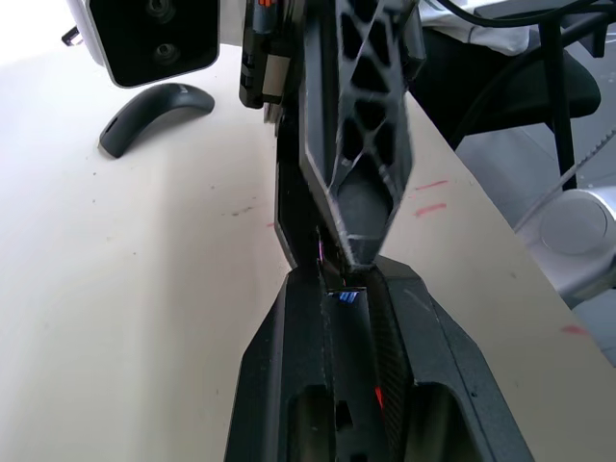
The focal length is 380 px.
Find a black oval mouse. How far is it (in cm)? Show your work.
Pixel: (161, 98)
Edges: (100, 139), (200, 90)
Size in pixels = sqrt((200 - 100)^2 + (139 - 90)^2) = 111 px
Physical size ≈ 10.1 cm
Distance from the camera = focal length * physical size / size in pixels = 380 * 10.1 / 111 = 34.6 cm
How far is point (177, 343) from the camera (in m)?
0.204
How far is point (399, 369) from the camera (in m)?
0.062
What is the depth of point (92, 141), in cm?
36.7
